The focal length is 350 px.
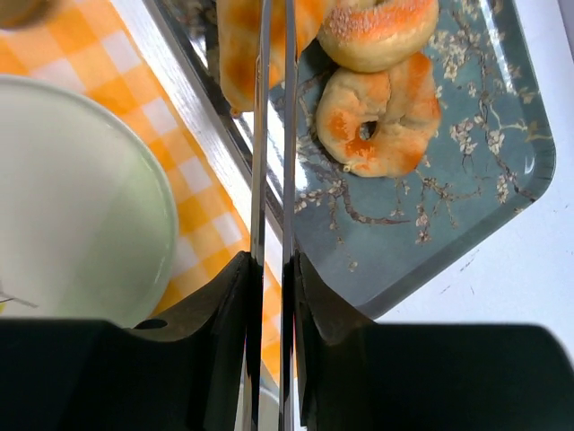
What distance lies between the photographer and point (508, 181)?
38.5 cm

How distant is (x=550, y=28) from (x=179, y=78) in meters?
0.393

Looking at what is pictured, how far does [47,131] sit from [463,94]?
1.198ft

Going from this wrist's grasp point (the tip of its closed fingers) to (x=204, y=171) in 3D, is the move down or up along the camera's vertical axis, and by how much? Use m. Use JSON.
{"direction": "up", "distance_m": 0.056}

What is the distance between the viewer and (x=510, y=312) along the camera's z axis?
1.376 ft

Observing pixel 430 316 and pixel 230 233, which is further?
pixel 430 316

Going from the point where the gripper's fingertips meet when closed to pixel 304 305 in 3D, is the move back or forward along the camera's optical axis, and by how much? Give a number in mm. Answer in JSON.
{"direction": "back", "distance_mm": 60}

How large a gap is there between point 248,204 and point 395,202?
144mm

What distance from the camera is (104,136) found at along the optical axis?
0.833 feet

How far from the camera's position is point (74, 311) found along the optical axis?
0.862 feet

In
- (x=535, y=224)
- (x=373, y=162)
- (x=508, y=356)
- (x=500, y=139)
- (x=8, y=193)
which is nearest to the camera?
(x=508, y=356)

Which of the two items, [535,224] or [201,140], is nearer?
[201,140]

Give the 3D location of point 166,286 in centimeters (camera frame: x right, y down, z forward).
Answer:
(-9.6, 5.2, 27.8)

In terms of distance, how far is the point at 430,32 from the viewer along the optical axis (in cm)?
25.3

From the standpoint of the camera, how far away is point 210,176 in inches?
11.09

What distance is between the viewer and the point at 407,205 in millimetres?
347

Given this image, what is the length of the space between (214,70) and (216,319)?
0.245 metres

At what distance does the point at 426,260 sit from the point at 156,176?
27.4cm

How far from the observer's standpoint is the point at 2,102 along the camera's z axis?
0.233 m

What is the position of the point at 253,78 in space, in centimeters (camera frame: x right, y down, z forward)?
(-1.9, -8.1, 20.1)

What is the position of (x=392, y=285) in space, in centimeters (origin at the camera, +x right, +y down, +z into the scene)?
(10.6, 6.6, 35.5)

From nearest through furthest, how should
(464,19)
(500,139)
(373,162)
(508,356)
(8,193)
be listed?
(508,356) → (8,193) → (373,162) → (464,19) → (500,139)

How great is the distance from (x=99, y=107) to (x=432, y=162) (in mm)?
297

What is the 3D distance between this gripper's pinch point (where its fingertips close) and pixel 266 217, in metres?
0.160

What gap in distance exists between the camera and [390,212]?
343 millimetres

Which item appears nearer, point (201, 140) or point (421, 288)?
point (201, 140)

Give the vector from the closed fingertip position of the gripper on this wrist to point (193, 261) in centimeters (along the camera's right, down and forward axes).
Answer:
(-7.1, 1.7, 14.0)
